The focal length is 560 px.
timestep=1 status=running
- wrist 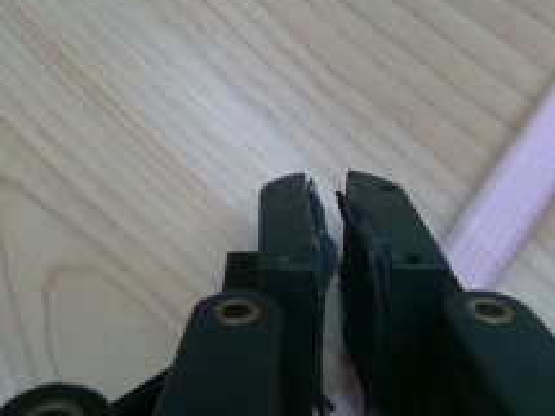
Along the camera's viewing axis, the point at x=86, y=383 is 110 millimetres out.
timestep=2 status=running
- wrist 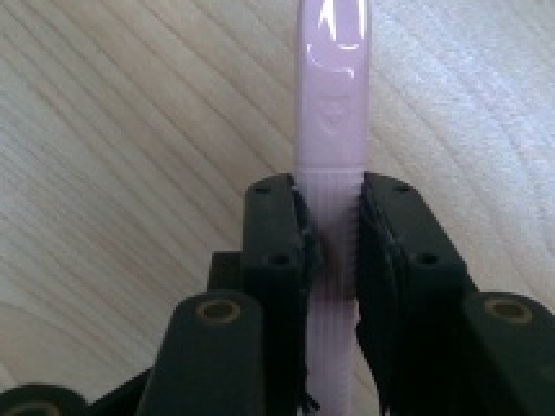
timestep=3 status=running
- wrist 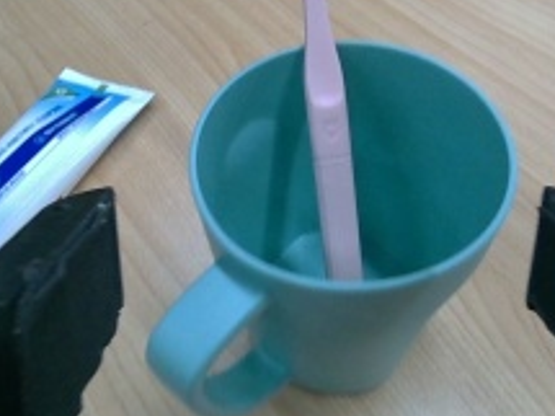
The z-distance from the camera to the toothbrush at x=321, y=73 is 168 millimetres.
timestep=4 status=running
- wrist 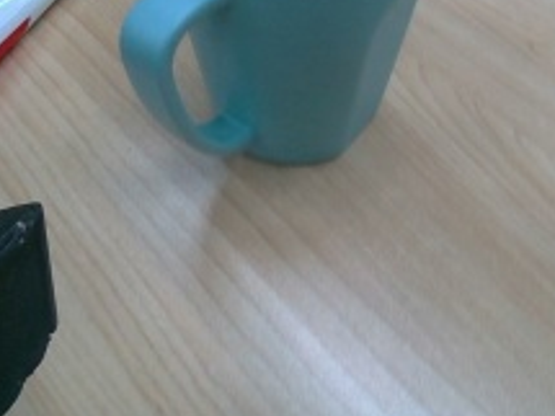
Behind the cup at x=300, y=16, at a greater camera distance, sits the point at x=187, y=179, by 71 millimetres.
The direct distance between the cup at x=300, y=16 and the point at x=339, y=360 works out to 109 millimetres.
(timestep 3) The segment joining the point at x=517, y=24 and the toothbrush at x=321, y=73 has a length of 219 millimetres.
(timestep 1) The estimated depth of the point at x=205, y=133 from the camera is 129 millimetres.
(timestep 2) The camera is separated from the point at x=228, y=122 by 145 millimetres.
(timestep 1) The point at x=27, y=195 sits 127 millimetres from the camera.
